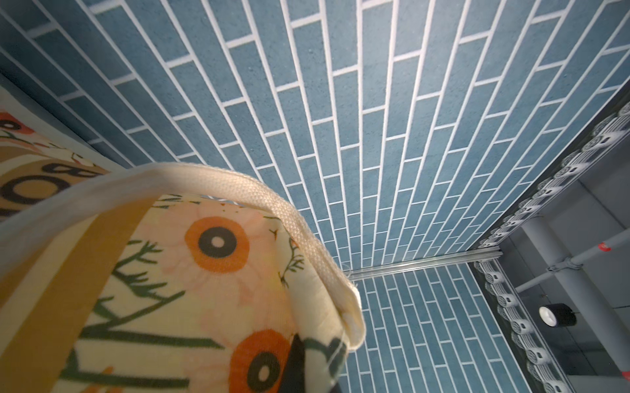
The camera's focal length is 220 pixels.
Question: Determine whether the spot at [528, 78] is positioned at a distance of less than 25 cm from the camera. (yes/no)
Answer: No.

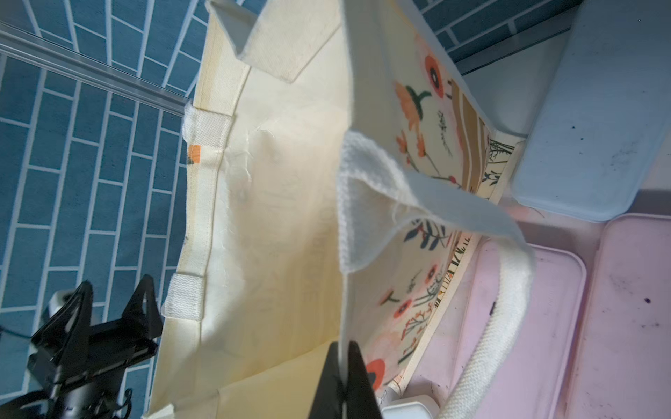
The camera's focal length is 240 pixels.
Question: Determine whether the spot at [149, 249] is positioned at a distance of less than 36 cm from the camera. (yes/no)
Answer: No.

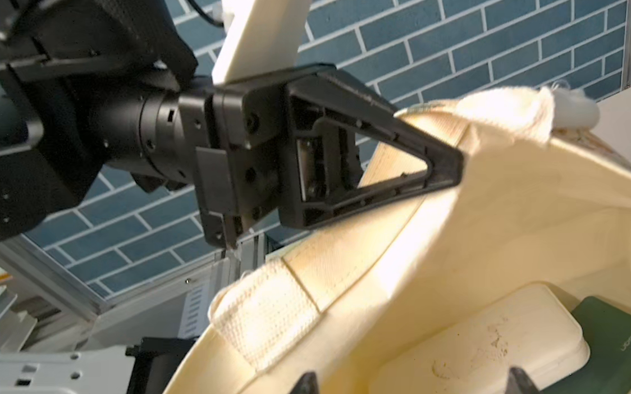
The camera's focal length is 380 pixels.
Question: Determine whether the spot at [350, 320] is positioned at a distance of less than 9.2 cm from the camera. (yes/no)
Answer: No.

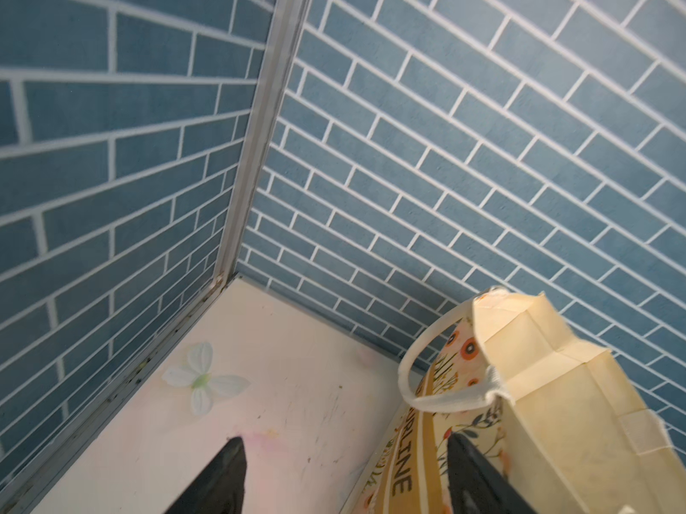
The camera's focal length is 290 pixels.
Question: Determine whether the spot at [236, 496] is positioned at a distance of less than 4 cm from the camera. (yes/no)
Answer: No.

